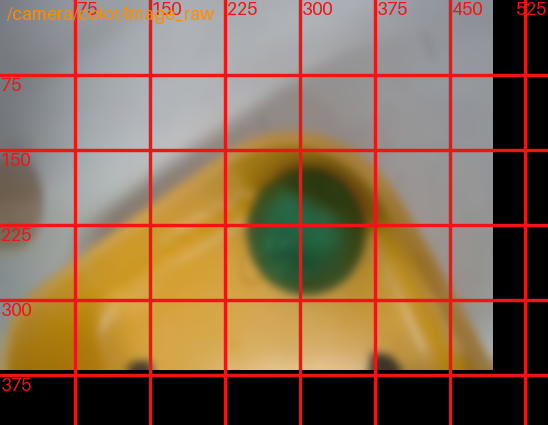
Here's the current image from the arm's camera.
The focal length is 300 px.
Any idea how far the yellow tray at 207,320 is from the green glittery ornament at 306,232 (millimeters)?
104

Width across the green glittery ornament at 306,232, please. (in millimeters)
54

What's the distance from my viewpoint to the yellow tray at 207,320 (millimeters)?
202

